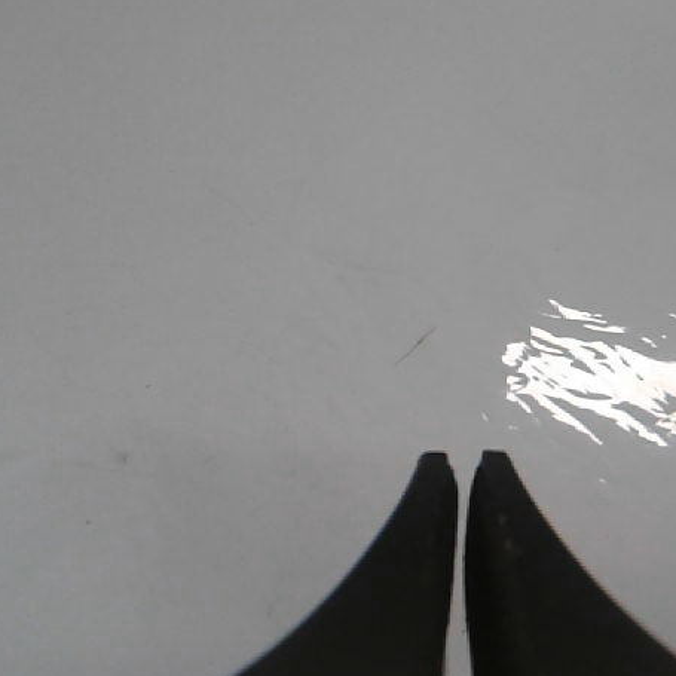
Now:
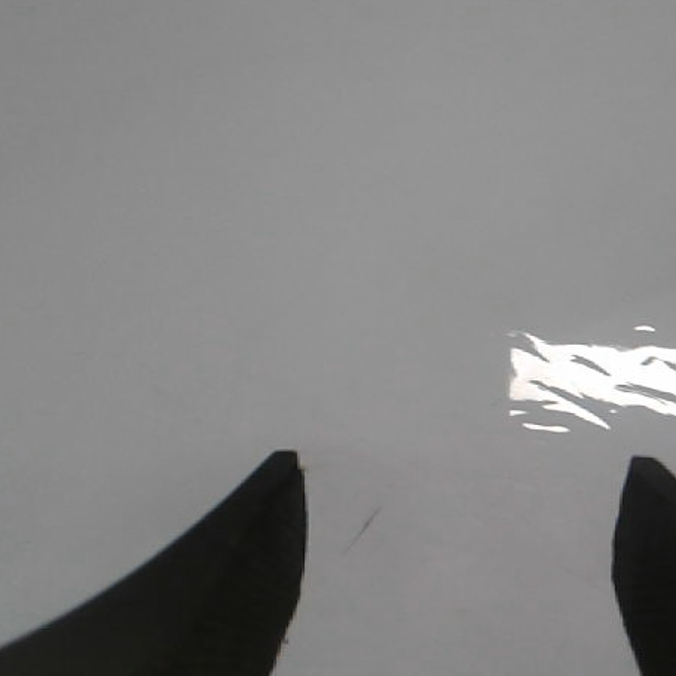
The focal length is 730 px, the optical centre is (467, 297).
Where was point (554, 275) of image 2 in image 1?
[629, 135]
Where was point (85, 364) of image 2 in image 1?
[139, 160]
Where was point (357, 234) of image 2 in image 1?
[427, 73]
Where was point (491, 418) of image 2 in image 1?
[552, 259]
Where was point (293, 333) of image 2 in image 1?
[354, 157]
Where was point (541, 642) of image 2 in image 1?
[588, 471]
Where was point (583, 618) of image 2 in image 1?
[633, 454]
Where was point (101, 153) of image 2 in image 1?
out of view
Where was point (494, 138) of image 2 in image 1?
[576, 1]
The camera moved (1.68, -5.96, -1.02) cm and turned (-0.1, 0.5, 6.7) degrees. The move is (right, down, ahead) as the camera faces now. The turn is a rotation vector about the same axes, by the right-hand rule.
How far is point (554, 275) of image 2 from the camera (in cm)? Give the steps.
In image 1: (629, 135)
Lens distortion: small
Corrected for the turn = (629, 135) rotated by (0.1, -0.5, -6.7) degrees = (602, 117)
Parallax in y = 117 − 275 = -158 px
Pixels from centre = 117 − 297 = -180 px
Depth = (focal length × move down − pixels from centre × move ahead) / parallax = (730 × (-5.96) − (-180) × (-1.02)) / (-158) = (-4350.8 − 183.6) / (-158) = -4534.4 / (-158) = 28.7 cm
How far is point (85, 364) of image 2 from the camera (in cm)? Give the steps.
In image 1: (139, 160)
Lens distortion: small
Corrected for the turn = (139, 160) rotated by (0.1, -0.5, -6.7) degrees = (117, 198)
Parallax in y = 198 − 364 = -166 px
Pixels from centre = 198 − 297 = -99 px
Depth = (focal length × move down − pixels from centre × move ahead) / parallax = (730 × (-5.96) − (-99) × (-1.02)) / (-166) = (-4350.8 − 100.98) / (-166) = -4451.78 / (-166) = 26.8 cm
